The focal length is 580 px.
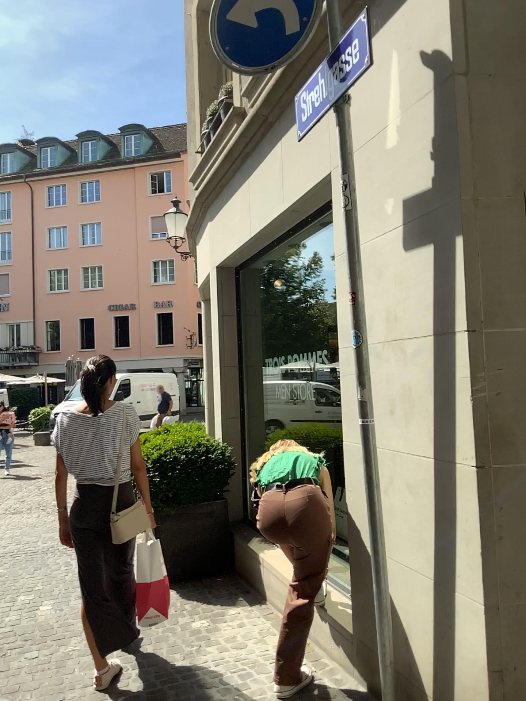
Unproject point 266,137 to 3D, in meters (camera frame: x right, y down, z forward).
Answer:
(0.01, -1.39, 3.81)

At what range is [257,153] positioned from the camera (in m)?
3.96

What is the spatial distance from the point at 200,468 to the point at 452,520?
9.34ft

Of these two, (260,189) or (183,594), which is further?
(183,594)

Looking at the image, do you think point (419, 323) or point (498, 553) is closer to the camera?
point (498, 553)

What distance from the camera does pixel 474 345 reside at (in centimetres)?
201

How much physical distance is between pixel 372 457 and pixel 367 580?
59 centimetres

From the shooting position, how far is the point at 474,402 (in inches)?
78.5

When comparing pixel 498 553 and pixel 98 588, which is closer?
pixel 498 553

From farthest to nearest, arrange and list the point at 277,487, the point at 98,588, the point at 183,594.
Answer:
1. the point at 183,594
2. the point at 98,588
3. the point at 277,487

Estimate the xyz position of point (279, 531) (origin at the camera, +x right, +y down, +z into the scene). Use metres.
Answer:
(0.07, 0.84, 2.67)

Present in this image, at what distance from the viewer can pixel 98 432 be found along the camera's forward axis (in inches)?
121

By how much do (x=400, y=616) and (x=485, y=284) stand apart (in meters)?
1.41

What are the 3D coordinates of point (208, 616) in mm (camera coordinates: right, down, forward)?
(-359, 1722, 3742)

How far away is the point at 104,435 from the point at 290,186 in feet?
5.88

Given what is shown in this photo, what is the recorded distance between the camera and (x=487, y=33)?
2078mm

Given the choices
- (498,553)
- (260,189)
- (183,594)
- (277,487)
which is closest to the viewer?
(498,553)

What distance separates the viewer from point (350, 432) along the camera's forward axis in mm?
2641

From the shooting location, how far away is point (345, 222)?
2344mm

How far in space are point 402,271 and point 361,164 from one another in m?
0.51

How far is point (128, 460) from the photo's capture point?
3.15m

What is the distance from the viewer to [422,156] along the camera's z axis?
2230mm

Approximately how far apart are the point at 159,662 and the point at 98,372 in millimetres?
1554
